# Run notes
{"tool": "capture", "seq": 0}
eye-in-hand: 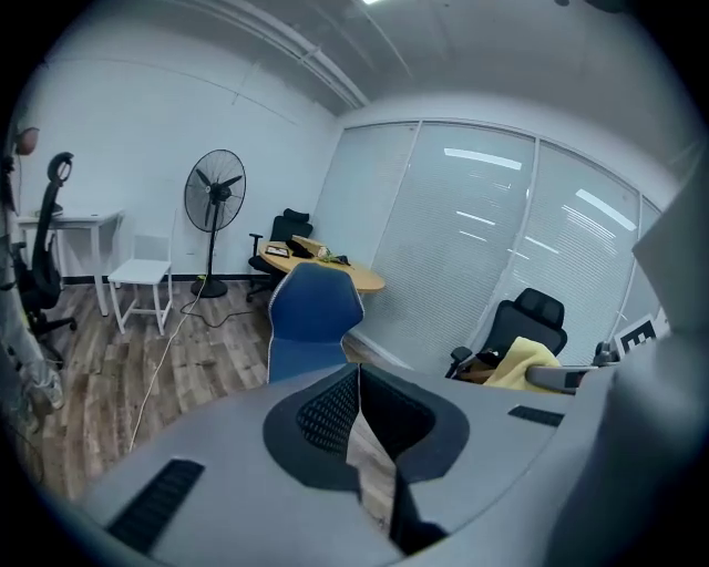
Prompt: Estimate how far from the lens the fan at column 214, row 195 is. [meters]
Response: around 1.13 meters

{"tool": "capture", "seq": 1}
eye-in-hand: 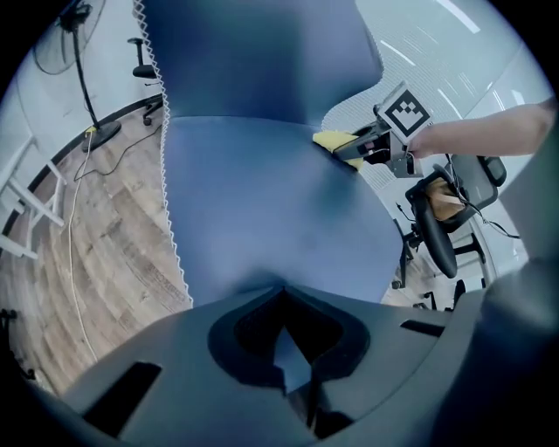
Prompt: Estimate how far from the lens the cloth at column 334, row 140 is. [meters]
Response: around 0.23 meters

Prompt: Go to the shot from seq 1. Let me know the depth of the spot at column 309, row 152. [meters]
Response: around 0.22 meters

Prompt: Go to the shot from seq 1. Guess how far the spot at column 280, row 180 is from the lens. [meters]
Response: around 0.16 meters

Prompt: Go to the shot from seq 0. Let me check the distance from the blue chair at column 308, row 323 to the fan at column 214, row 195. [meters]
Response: around 1.48 meters

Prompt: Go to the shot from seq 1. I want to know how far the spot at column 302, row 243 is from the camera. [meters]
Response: around 0.14 meters

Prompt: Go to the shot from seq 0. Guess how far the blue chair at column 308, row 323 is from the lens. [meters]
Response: around 0.77 meters

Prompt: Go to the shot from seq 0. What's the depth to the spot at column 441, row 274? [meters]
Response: around 1.23 meters

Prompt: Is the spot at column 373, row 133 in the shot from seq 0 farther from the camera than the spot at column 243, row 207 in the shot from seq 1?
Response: yes

